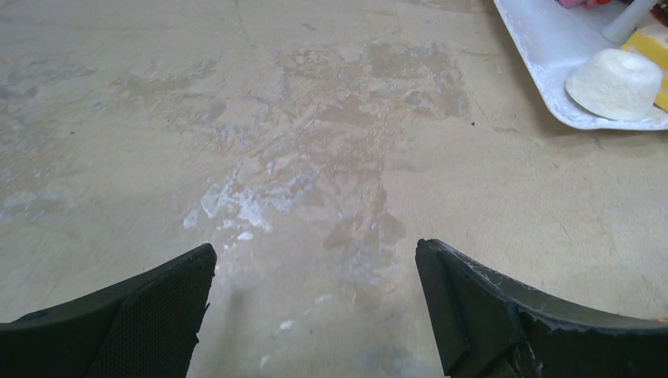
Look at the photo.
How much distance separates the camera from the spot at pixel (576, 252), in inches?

Its depth is about 7.9 in.

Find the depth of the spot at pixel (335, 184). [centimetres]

Close to 20.8 cm.

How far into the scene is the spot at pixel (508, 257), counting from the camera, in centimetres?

It's 19.5 cm away.

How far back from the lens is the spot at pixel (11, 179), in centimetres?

Around 19.0 cm.

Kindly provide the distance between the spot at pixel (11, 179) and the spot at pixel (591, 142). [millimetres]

That's roughly 374 mm.

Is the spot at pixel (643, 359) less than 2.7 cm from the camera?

no

